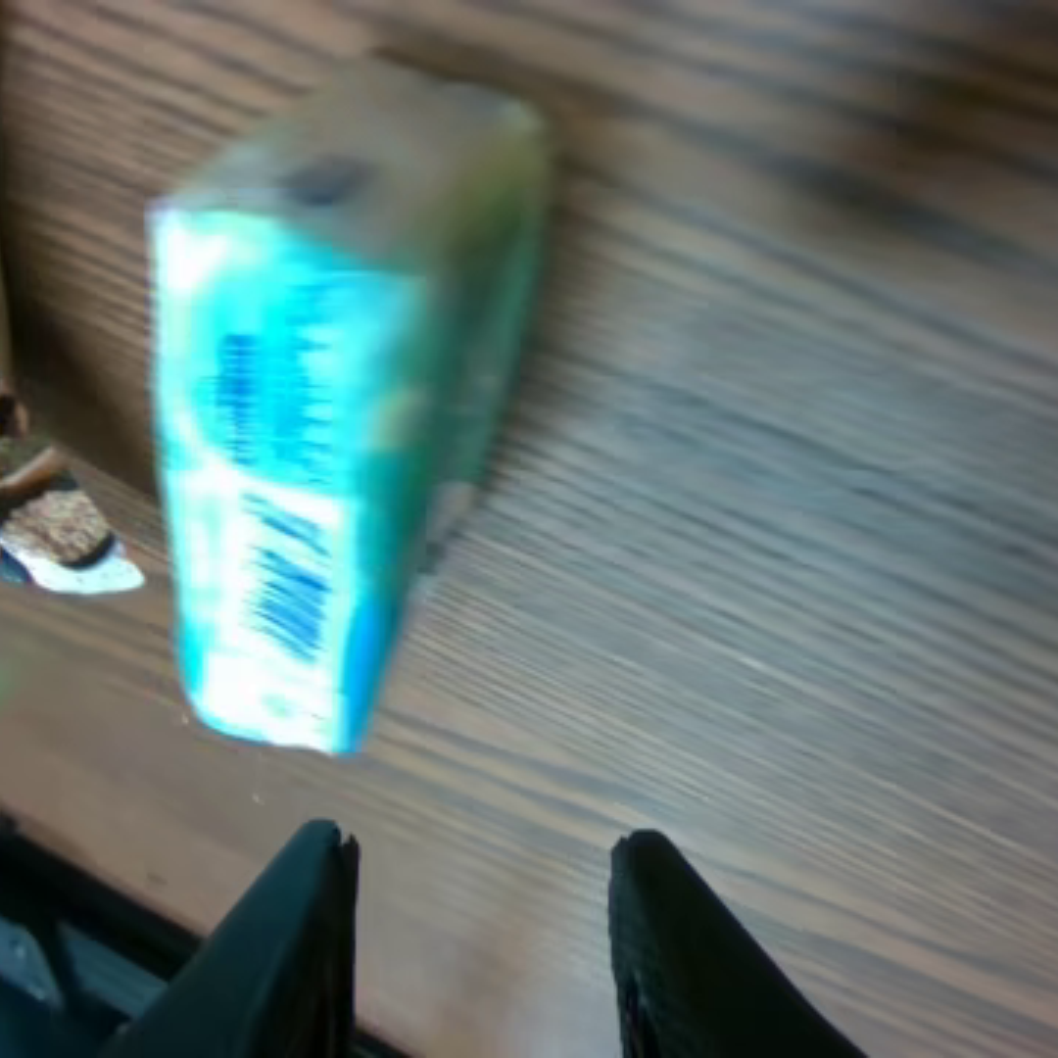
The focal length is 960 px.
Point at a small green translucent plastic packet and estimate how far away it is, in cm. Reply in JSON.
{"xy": [348, 236], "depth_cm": 8.4}
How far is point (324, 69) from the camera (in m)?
0.125
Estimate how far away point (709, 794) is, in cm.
17.9
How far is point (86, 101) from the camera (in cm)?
14.4
